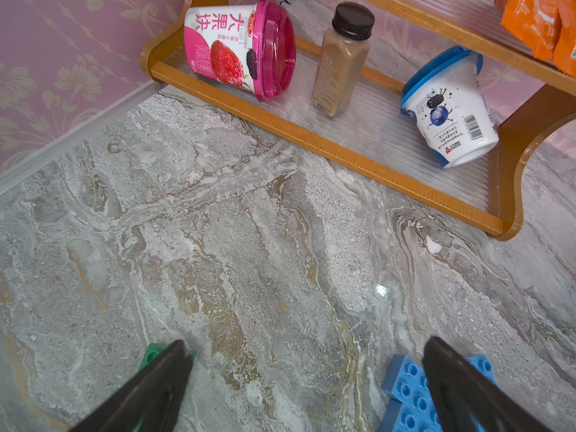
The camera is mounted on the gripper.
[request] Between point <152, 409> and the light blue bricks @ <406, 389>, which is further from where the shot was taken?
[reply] light blue bricks @ <406, 389>
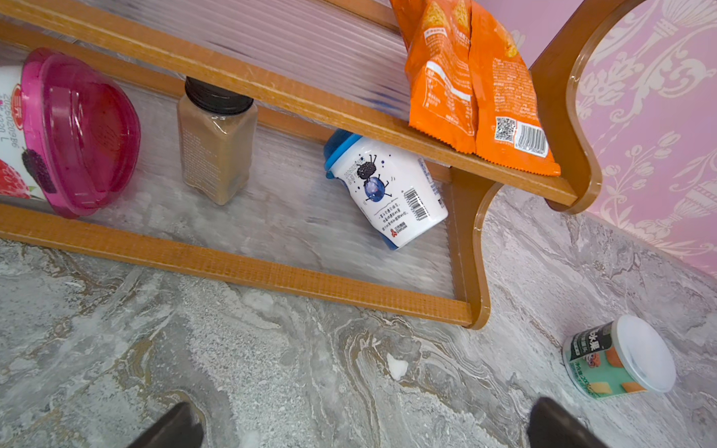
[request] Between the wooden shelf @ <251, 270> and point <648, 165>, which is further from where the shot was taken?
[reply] point <648, 165>
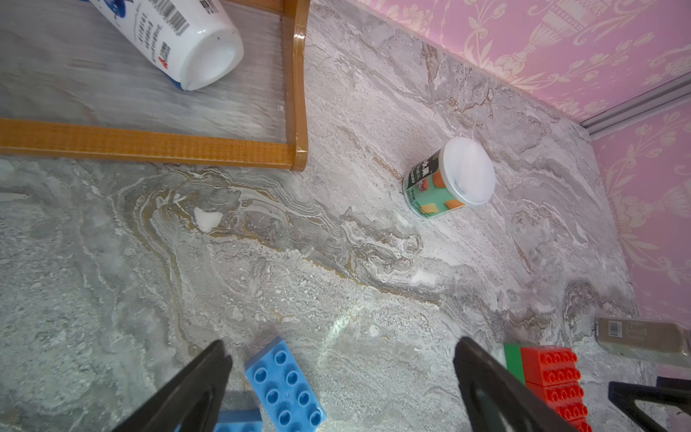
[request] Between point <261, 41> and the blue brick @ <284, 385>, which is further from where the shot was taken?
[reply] point <261, 41>
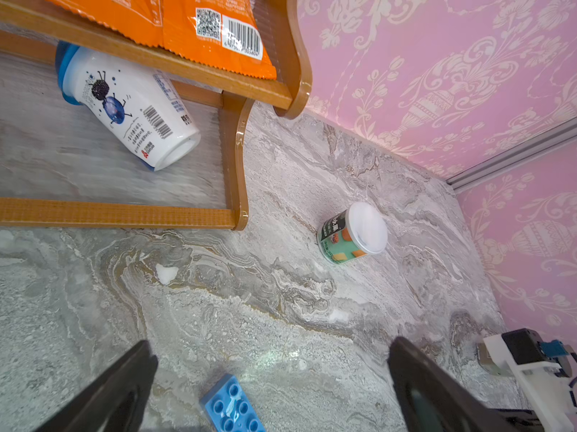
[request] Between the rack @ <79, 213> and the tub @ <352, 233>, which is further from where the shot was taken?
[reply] tub
